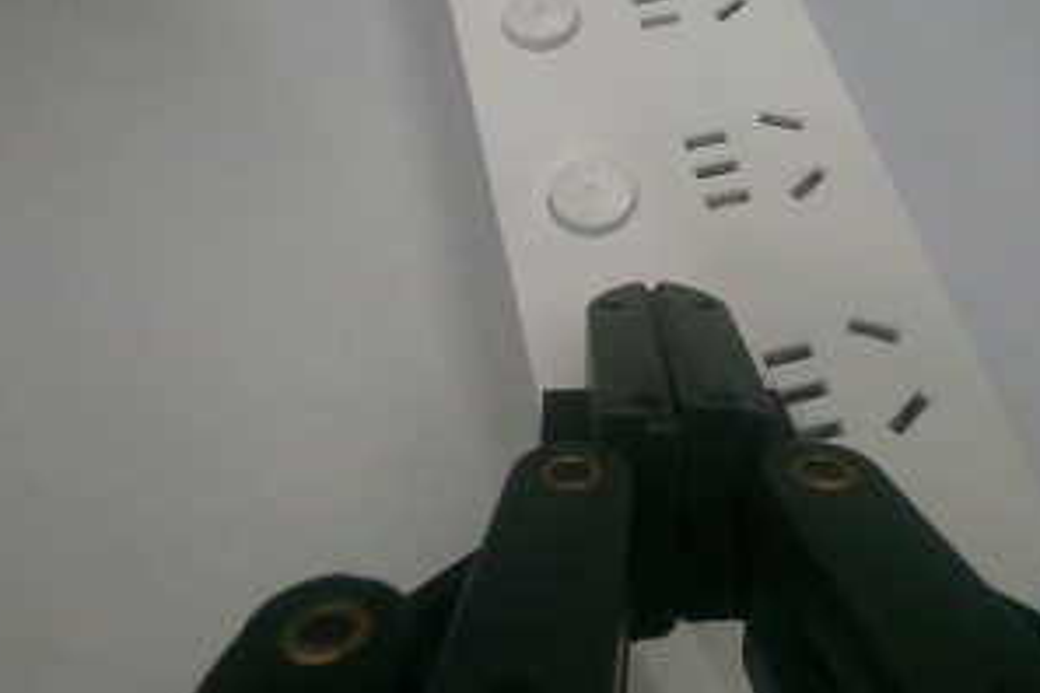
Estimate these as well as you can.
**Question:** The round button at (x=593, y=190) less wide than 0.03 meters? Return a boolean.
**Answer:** true

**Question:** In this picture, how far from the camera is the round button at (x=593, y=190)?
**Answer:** 0.131 meters

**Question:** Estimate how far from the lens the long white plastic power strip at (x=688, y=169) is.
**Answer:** 0.133 meters

